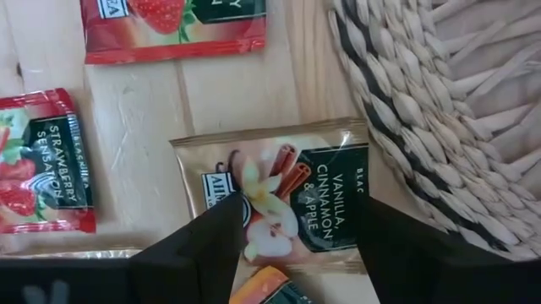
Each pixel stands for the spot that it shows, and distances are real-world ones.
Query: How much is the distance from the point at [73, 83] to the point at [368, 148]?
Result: 4.3 in
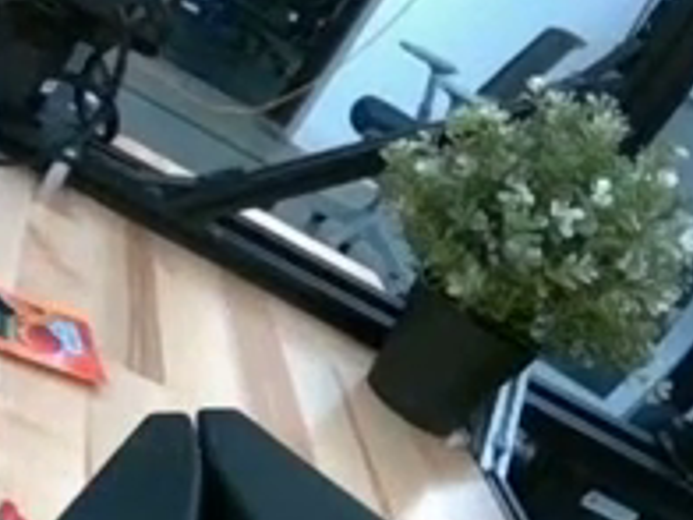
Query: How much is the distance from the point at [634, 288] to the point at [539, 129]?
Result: 4.2 in
